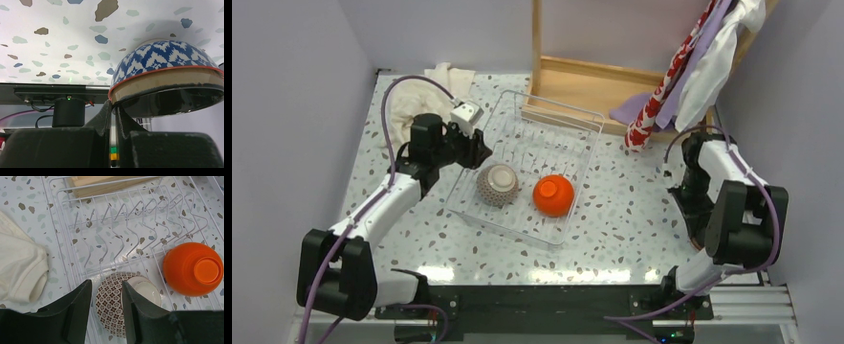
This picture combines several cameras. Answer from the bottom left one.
distance from fingertips to the orange bowl at (193, 268) (centimetres): 16.8
gripper approach distance the crumpled white cloth at (21, 265) (centimetres): 7.7
the brown-patterned bowl at (112, 305) sideways correction (centimetres): 0.5 right
